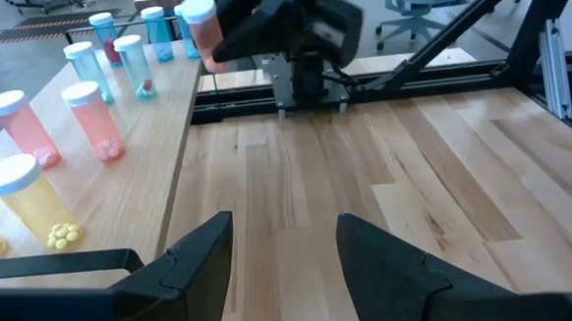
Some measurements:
fingertip distance (the pink-red medicine bottle at (7, 106)) = 23.9 cm
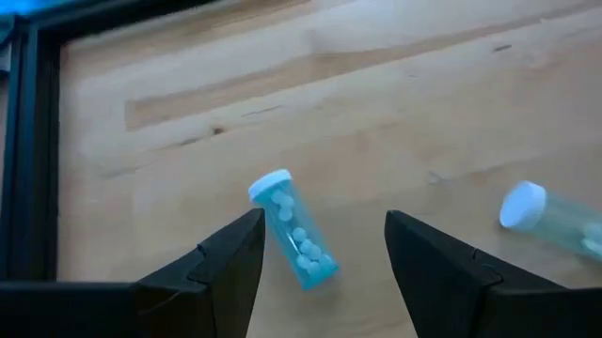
fingertip distance (the cap at (523, 206)) = 11.7 cm
